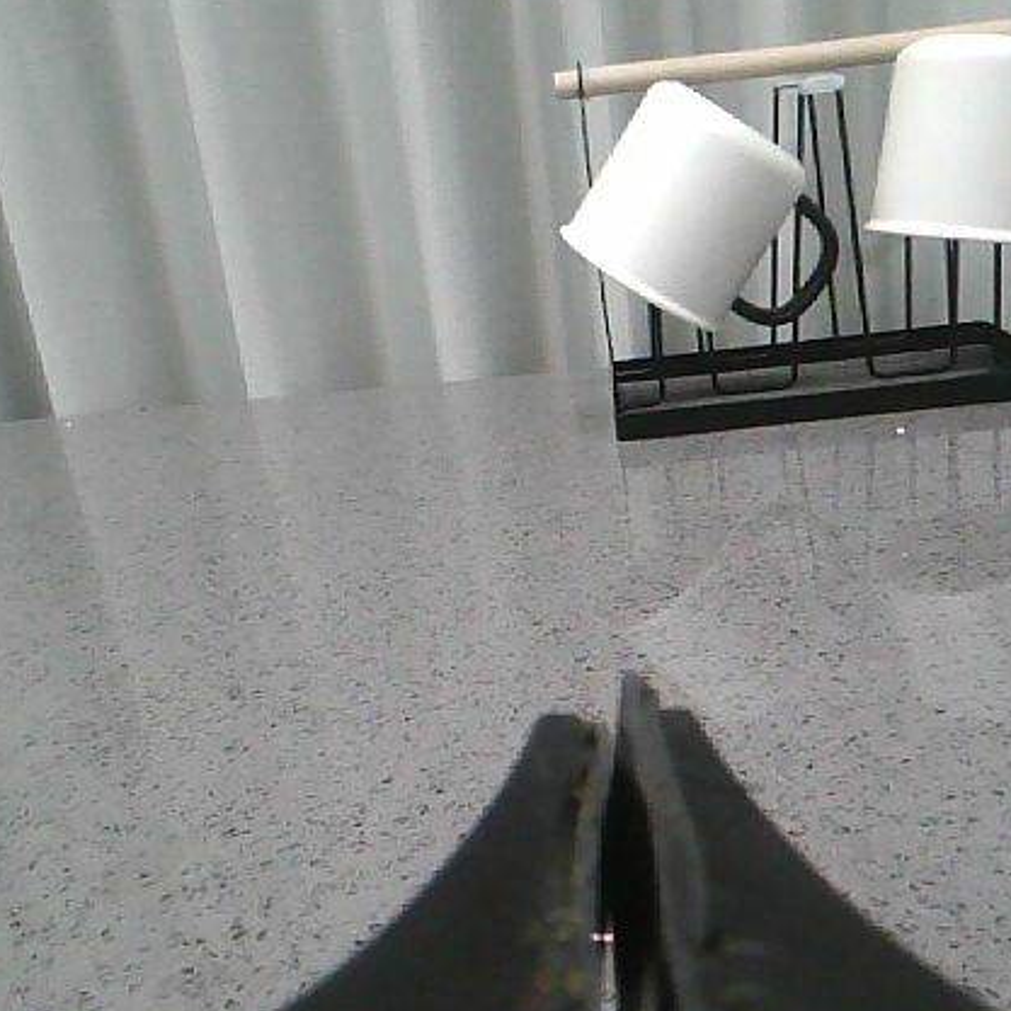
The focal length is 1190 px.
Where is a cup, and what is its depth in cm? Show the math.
Pixel: (692, 195)
Endpoints: (661, 306), (768, 138)
Size in pixels = √((768 − 661)² + (306 − 138)²) = 199 px
Real size ≈ 8.7 cm
Distance = focal length × real size / size in pixels = 1190 × 8.7 / 199 = 52.0 cm
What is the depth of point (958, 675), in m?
0.343
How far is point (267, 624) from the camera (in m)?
0.431
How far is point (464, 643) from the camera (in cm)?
39.8
